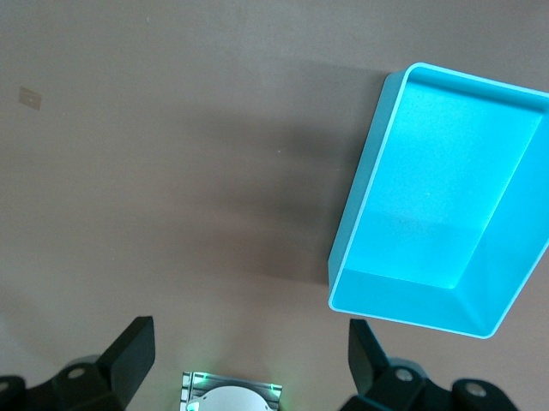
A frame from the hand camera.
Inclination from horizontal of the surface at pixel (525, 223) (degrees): 88
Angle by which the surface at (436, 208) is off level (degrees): 0
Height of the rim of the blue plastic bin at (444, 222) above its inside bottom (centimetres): 9.8
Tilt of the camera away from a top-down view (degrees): 22
